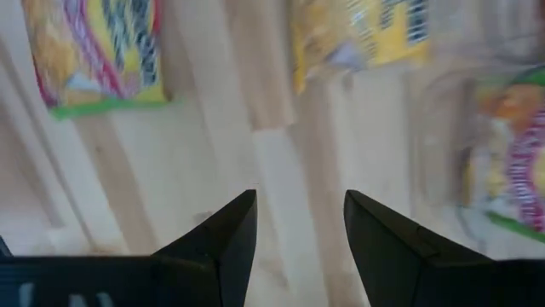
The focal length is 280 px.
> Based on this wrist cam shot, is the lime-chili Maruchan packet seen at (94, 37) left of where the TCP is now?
yes
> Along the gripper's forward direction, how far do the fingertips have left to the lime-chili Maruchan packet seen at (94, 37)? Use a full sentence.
Along the gripper's pointing direction, the lime-chili Maruchan packet seen at (94, 37) lies ahead of the fingertips by 5 in.
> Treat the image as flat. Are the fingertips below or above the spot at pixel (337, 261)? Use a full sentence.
In the image, the fingertips are above the spot at pixel (337, 261).
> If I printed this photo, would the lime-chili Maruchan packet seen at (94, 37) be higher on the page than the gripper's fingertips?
Yes.
